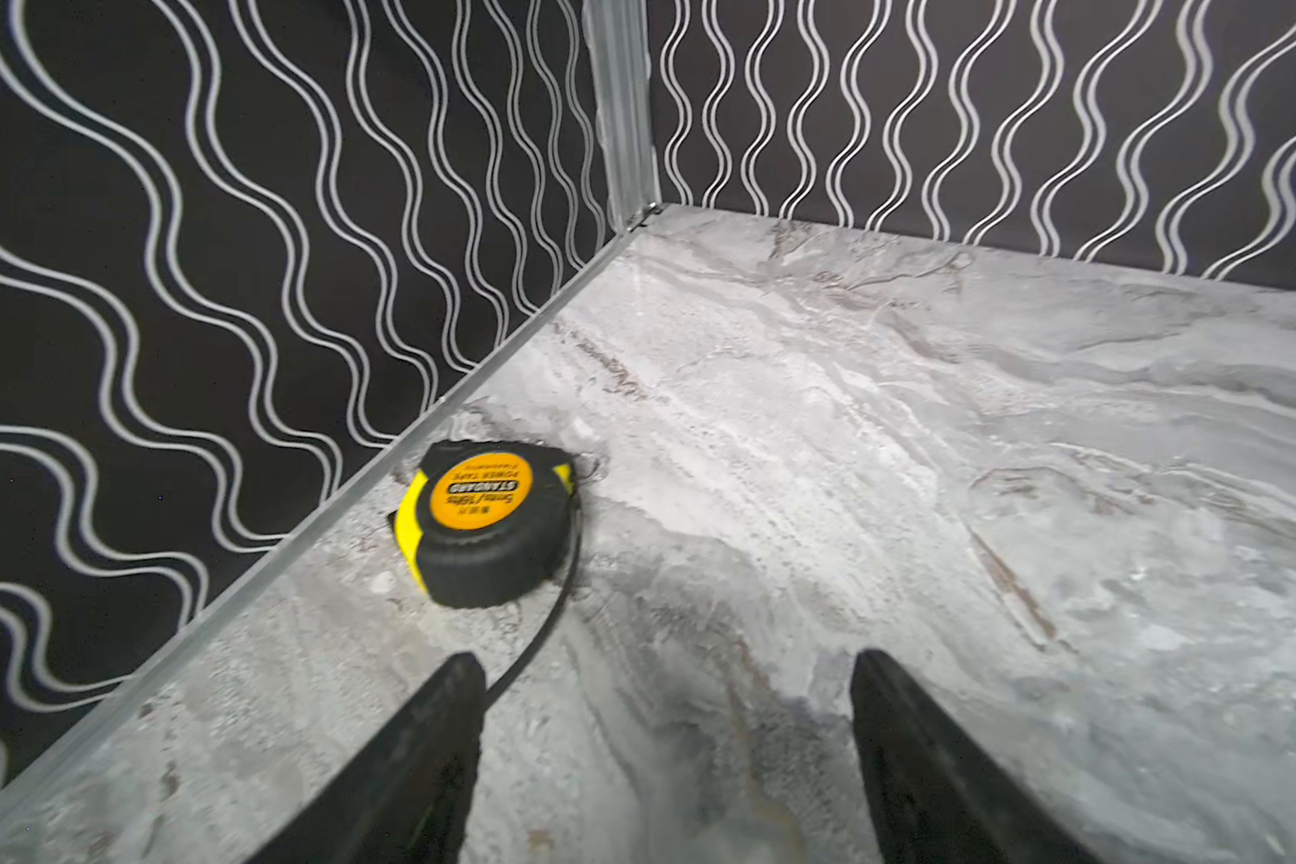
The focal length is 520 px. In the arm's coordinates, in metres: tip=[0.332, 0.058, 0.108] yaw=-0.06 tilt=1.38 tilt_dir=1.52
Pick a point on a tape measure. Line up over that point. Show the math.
Tape measure: at (492, 519)
Spot straight below the gripper: (678, 845)
Gap right in the picture ~ -0.071 m
Gap up in the picture ~ 0.086 m
Picture right, in the arm's axes = (cos(yaw), sin(yaw)) = (cos(-0.06), sin(-0.06)) = (0.998, -0.060)
Picture up, in the arm's axes = (-sin(yaw), cos(yaw)) = (0.060, 0.998)
Move = gap right * picture right + gap up * picture up = -0.071 * (0.998, -0.060) + 0.086 * (0.060, 0.998) = (-0.066, 0.090) m
Goal = tip + move = (0.332, 0.058) + (-0.066, 0.090) = (0.266, 0.148) m
Distance to move = sqrt((-0.066)**2 + 0.090**2) = 0.112 m
Lined up before moving (within 0.02 m)? 0.112 >= 0.02, so no
